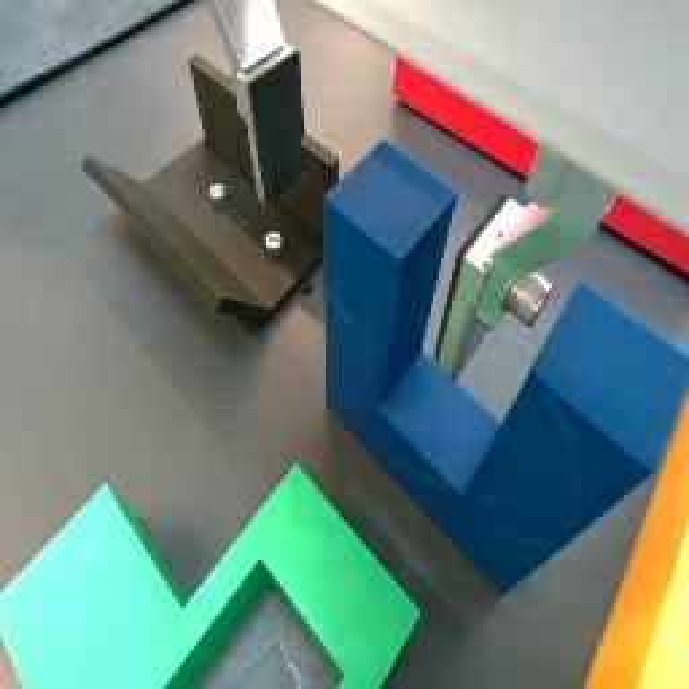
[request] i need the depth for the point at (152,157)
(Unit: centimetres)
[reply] 29 cm.
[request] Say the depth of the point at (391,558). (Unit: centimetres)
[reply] 18 cm.
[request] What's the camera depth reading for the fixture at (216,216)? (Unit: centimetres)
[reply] 26 cm.
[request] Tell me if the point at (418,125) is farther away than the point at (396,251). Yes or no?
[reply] Yes.
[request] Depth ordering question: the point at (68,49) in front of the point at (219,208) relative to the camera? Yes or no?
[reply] No.
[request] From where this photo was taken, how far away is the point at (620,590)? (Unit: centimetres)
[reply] 17 cm.
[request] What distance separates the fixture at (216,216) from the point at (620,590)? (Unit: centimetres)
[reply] 25 cm.
